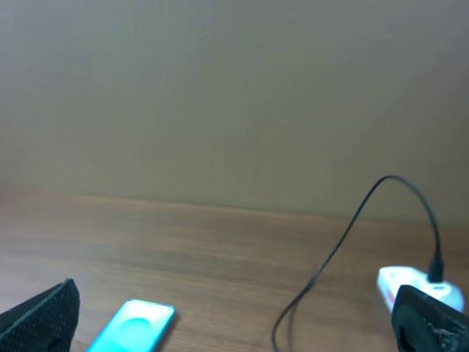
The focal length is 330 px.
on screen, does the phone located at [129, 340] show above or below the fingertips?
Below
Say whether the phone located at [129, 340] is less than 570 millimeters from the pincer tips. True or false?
True
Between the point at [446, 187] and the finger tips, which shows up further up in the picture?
The point at [446, 187]
